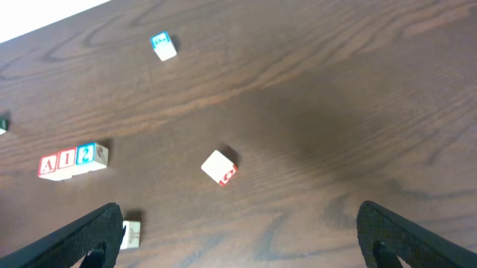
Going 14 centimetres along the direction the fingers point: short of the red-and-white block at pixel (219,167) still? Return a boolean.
true
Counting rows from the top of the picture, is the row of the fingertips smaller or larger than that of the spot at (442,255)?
smaller
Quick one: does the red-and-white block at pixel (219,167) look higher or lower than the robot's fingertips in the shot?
higher
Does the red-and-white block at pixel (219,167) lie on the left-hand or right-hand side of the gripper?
left
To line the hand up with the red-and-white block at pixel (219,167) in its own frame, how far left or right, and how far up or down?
2.2 centimetres left; 9.2 centimetres down
